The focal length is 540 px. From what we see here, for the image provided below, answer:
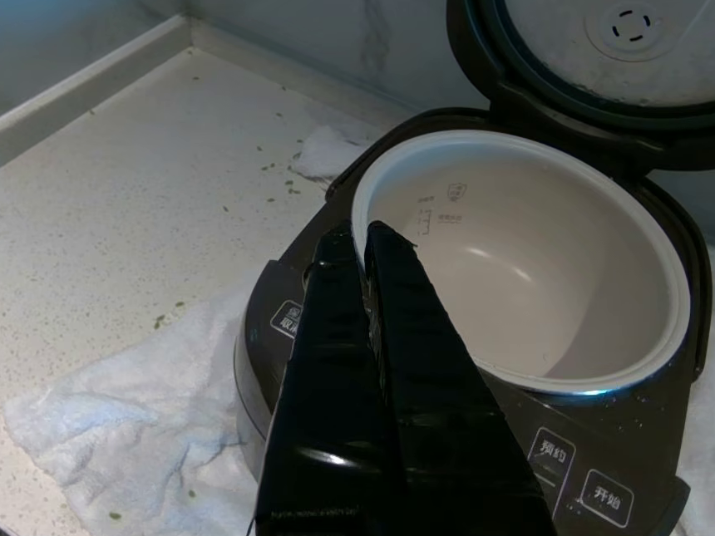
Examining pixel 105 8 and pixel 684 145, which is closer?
pixel 684 145

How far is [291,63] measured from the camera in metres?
0.663

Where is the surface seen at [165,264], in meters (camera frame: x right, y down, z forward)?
(-0.183, -0.003, 0.494)

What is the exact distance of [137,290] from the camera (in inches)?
18.65

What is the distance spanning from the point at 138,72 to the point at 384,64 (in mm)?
309

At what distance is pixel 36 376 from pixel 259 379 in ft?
0.887

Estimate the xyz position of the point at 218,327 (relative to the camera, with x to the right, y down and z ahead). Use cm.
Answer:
(-12.0, 5.1, 44.8)

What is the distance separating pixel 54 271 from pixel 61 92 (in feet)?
0.712

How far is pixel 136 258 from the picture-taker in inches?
19.50

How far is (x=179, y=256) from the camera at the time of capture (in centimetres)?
50.2

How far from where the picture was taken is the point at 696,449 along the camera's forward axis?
1.518 feet

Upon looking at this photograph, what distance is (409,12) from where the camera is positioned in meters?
0.536

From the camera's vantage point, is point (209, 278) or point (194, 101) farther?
point (194, 101)

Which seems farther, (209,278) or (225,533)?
(209,278)

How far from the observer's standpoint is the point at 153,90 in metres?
0.642

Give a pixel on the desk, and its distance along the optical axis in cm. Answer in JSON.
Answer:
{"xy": [107, 213], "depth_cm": 52.1}

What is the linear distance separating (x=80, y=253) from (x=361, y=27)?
0.371 metres

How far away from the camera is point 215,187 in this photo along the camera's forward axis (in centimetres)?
56.4

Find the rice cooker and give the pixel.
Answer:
(590, 462)
